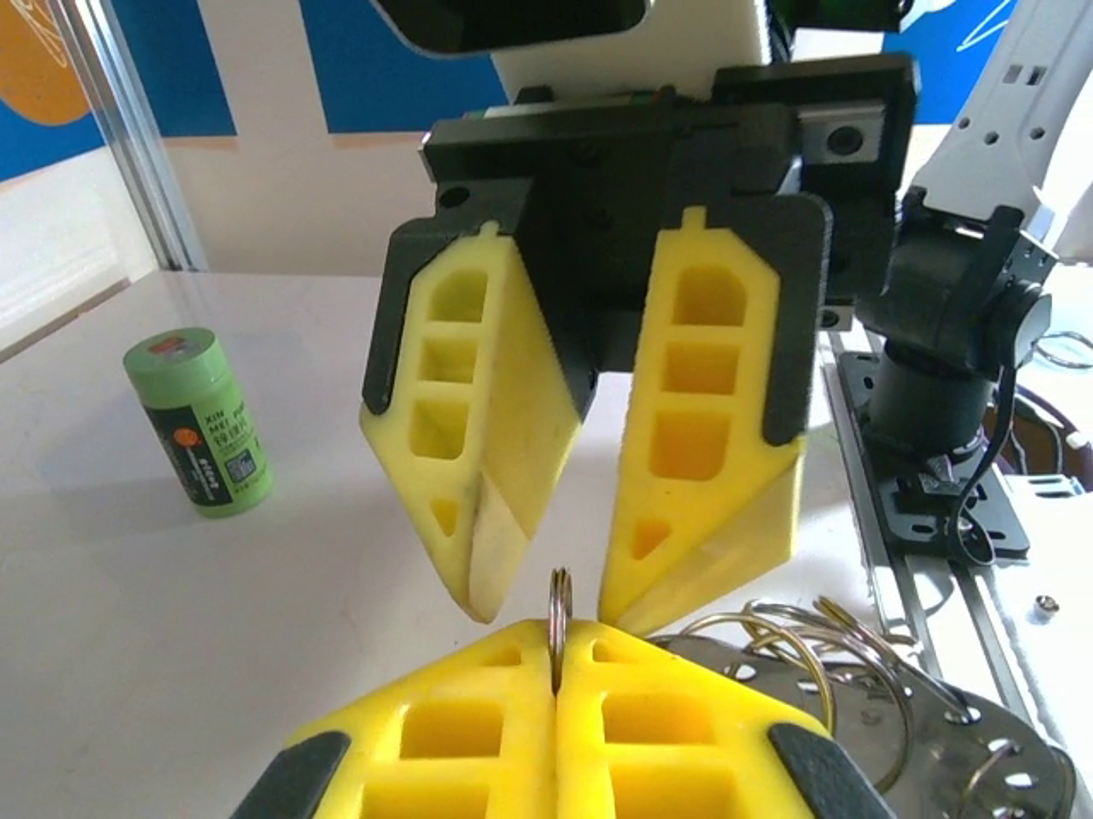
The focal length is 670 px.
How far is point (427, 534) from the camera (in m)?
0.11
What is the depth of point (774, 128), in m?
0.11
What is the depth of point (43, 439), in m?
0.49
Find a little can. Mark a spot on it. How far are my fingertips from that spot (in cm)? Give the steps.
Where the fingertips would meet: pixel (558, 658), depth ≈ 9.4 cm
Little can: pixel (200, 422), depth ≈ 37.2 cm
Forward = object depth - fingertip depth = 37.2 - 9.4 = 27.8 cm
Right of the fingertips ≈ -19.5 cm
Down from the fingertips ≈ -2.7 cm
Total distance = sqrt(forward^2 + right^2 + down^2) = sqrt(27.8^2 + (-19.5)^2 + (-2.7)^2) = 34.1 cm
